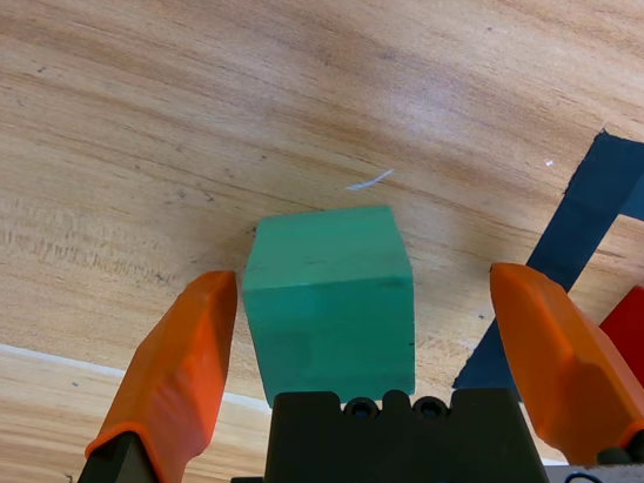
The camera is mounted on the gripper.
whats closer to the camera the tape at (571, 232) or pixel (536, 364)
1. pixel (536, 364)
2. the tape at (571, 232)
1

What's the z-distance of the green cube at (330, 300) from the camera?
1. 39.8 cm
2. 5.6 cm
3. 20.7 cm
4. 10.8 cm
4

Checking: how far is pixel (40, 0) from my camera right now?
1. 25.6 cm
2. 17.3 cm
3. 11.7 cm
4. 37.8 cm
3

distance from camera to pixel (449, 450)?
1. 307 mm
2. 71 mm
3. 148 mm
2

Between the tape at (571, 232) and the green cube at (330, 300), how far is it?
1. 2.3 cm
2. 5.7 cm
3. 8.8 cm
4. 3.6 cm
3

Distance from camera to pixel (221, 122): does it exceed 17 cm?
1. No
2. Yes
1

